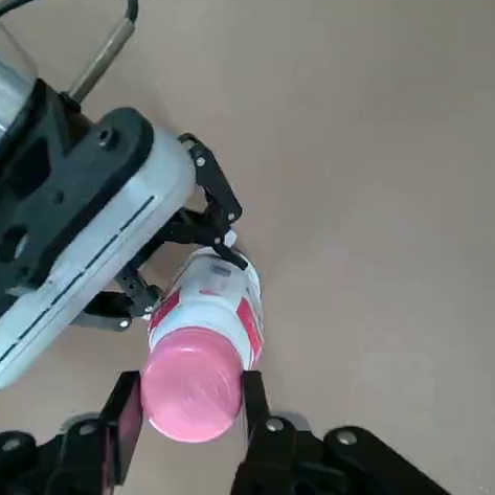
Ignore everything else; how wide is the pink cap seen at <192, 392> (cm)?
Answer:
3.4
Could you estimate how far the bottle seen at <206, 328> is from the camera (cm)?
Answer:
15.4
